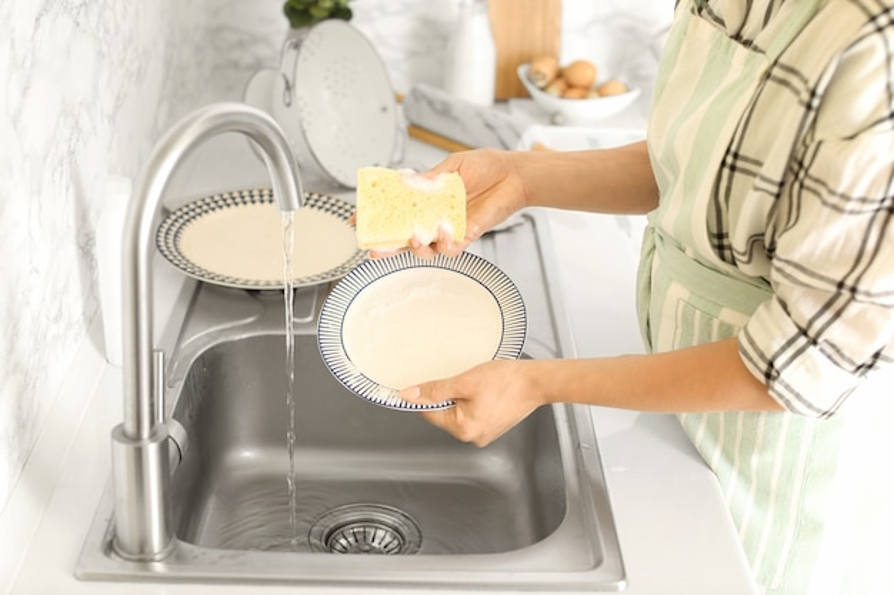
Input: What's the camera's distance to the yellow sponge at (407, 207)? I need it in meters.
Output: about 1.804 m
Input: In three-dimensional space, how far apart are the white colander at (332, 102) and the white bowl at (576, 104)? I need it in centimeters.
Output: about 38.9 cm
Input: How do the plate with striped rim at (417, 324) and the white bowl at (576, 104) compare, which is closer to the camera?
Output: the plate with striped rim
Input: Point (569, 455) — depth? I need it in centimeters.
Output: about 181.8 cm
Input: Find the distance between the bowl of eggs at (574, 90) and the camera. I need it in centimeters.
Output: about 251.7 cm
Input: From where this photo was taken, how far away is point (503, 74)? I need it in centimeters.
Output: about 261.7 cm
